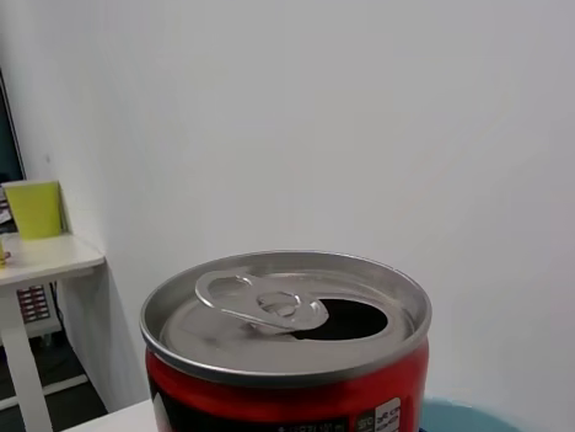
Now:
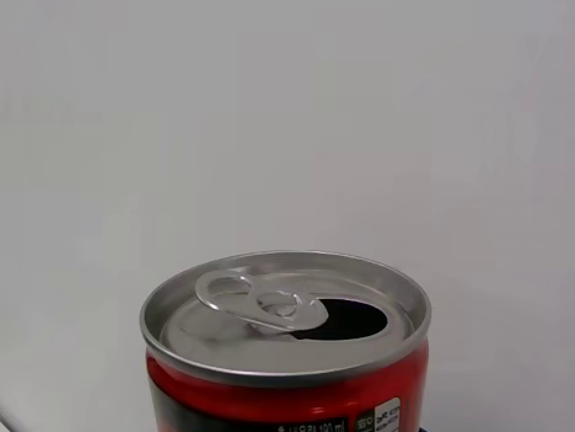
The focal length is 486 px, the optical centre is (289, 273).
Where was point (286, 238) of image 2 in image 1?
[427, 233]
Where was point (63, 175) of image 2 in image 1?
[281, 210]
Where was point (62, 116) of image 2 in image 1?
[283, 172]
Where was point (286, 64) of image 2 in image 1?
[423, 133]
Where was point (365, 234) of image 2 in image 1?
[472, 225]
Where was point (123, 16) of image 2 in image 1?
[326, 112]
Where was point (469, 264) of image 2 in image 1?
[531, 235]
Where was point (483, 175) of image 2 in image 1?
[533, 184]
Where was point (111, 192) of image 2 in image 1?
[314, 217]
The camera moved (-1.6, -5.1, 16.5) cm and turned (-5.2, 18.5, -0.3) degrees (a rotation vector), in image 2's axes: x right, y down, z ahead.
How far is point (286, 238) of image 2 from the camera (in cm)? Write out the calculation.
Same point in image 1: (427, 233)
Lens distortion: small
With the camera's turn undone = (427, 233) rotated by (5.2, -18.5, 0.3) degrees = (267, 190)
Disparity in y = 190 − 238 = -48 px
Pixels from centre = 190 − 273 = -83 px
Depth = (focal length × move down − pixels from centre × move ahead) ÷ disparity = (486 × (-5.1) − (-83) × 16.5) ÷ (-48) = (-2478.6 − (-1369.5)) ÷ (-48) = -1109.1 ÷ (-48) = 23.1 cm
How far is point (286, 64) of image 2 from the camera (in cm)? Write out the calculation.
Same point in image 1: (423, 133)
Lens distortion: small
With the camera's turn undone = (423, 133) rotated by (5.2, -18.5, 0.3) degrees = (265, 90)
Disparity in y = 90 − 64 = 26 px
Pixels from centre = 90 − 273 = -183 px
Depth = (focal length × move down − pixels from centre × move ahead) ÷ disparity = (486 × (-5.1) − (-183) × 16.5) ÷ 26 = (-2478.6 − (-3019.5)) ÷ 26 = 540.9 ÷ 26 = 20.8 cm
